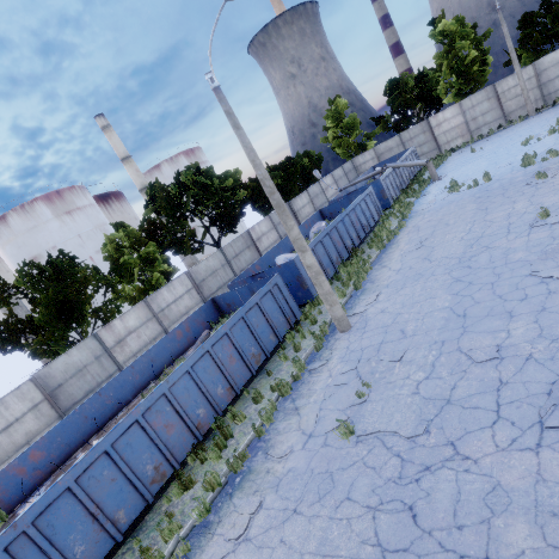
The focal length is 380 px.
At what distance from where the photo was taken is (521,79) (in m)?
30.6

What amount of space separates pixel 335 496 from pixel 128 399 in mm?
9691

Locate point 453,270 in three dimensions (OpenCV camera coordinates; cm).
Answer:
(602, -29, 1302)

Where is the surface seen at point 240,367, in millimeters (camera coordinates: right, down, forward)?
(-1290, 2983, 12838)

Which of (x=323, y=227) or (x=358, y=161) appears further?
(x=358, y=161)

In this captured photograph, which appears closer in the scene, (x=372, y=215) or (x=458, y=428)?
(x=458, y=428)

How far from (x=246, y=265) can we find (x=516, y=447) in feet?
65.5

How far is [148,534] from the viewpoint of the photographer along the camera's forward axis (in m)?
8.74

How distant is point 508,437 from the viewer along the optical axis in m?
6.18

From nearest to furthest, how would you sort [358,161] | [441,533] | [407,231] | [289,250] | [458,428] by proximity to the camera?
[441,533], [458,428], [407,231], [289,250], [358,161]

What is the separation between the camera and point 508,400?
6.86 metres

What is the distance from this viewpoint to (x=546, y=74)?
3080cm

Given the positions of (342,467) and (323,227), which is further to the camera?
(323,227)

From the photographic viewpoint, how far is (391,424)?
25.5 ft

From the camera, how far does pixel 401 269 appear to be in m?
15.6

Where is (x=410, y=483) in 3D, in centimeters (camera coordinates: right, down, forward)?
(226, 352, 637)

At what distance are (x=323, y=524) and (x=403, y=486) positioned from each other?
1.56 m

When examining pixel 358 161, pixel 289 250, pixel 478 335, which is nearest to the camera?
pixel 478 335

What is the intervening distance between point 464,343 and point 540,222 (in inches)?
266

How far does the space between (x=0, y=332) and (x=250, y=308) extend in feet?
41.0

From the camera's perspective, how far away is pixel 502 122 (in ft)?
110

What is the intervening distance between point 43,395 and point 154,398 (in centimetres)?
691

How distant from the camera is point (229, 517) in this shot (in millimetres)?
7868
